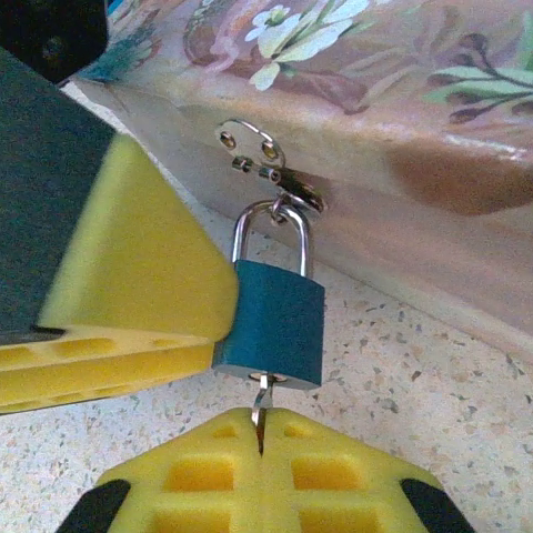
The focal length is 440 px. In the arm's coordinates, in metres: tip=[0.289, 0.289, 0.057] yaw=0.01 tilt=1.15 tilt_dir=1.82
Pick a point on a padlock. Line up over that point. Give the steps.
Padlock: pixel (275, 333)
Where the gripper would land: (263, 432)
Gap right in the picture ≈ 0.010 m
Gap up in the picture ≈ 0.015 m
Picture right, in the arm's axes = (cos(yaw), sin(yaw)) = (cos(0.01), sin(0.01)) = (1.000, 0.010)
Picture up, in the arm's axes = (-sin(yaw), cos(yaw)) = (-0.010, 1.000)
Move = gap right × picture right + gap up × picture up = 0.010 × (1.000, 0.010) + 0.015 × (-0.010, 1.000) = (0.010, 0.015) m
Target = tip + move = (0.289, 0.289) + (0.010, 0.015) = (0.299, 0.304) m
Length of the move = √(0.010² + 0.015²) = 0.018 m
Lined up before the move (within 0.02 m)? 0.018 < 0.02, so yes
